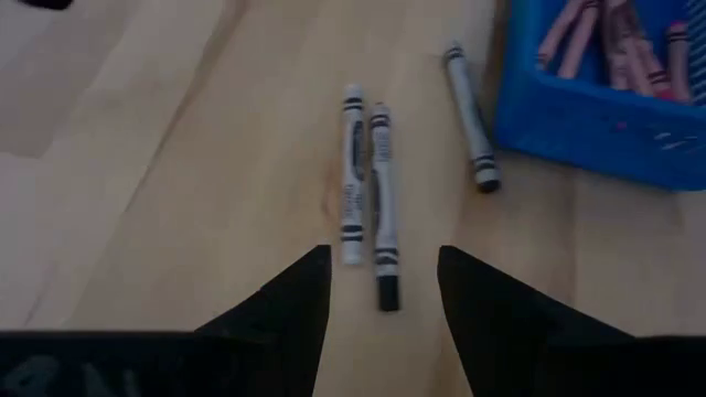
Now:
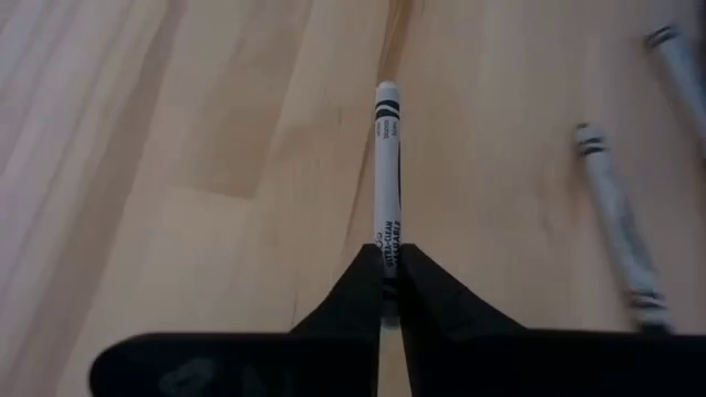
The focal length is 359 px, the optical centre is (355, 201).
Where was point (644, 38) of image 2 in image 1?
[441, 57]
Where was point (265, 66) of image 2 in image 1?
[92, 33]
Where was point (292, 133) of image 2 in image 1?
[102, 99]
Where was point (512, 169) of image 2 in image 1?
[303, 153]
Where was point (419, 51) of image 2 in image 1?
[246, 40]
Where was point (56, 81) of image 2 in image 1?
out of view
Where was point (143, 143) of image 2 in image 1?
out of view
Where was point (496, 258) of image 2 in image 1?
[270, 233]
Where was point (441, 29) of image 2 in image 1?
[272, 23]
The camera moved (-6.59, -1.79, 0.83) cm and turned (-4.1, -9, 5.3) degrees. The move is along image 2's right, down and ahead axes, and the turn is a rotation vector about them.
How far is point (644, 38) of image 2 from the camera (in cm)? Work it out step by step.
Match in image 1: (441, 57)
Lens distortion: small
Corrected for the turn = (441, 57) rotated by (4.1, 9, -5.3) degrees = (491, 7)
Parallax in x = 491 - 644 = -153 px
Pixels from centre = 491 - 355 = 136 px
Depth = (focal length · move right - pixels from centre · move ahead) / parallax = (359 · (-6.59) - 136 · 0.83) / (-153) = (-2365.81 - 112.88) / (-153) = -2478.69 / (-153) = 16.2 cm
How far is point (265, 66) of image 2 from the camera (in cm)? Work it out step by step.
Match in image 1: (92, 33)
Lens distortion: small
Corrected for the turn = (92, 33) rotated by (4.1, 9, -5.3) degrees = (150, 40)
Parallax in x = 150 - 265 = -115 px
Pixels from centre = 150 - 355 = -205 px
Depth = (focal length · move right - pixels from centre · move ahead) / parallax = (359 · (-6.59) - (-205) · 0.83) / (-115) = (-2365.81 - (-170.15)) / (-115) = -2195.66 / (-115) = 19.1 cm
